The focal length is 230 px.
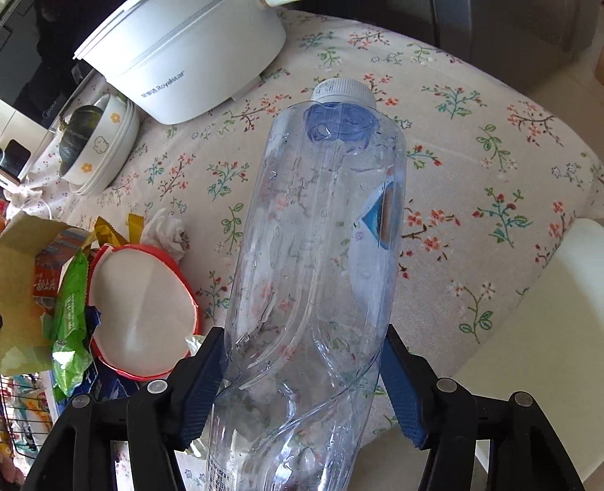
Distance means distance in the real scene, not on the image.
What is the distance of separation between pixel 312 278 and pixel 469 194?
5.13 inches

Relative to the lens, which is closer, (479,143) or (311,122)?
(311,122)

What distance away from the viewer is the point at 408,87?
0.639 ft

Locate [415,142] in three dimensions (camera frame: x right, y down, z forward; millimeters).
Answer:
(84, -83, 179)

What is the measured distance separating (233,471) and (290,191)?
0.12 meters

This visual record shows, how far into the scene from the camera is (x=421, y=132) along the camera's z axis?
0.18m

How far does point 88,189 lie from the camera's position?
0.31 m

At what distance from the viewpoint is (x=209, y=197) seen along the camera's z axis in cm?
23.9

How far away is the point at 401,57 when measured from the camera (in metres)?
0.21

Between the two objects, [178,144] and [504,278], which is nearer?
[504,278]

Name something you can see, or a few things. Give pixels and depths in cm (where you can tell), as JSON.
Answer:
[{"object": "clear plastic bottle", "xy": [321, 227]}, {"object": "crumpled tissue", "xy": [166, 230], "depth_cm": 21.7}, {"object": "white bin", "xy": [547, 340]}, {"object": "red-rimmed paper lid", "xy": [140, 302], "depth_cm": 19.0}]

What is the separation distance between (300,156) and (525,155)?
0.17m

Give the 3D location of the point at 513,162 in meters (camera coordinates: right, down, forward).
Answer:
(0.153, -0.066, 0.144)

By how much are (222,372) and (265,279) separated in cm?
4.2

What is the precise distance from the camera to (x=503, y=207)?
142 mm

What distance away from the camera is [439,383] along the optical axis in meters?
0.07

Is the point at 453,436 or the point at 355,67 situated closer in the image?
the point at 453,436

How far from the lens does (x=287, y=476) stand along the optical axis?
0.08m
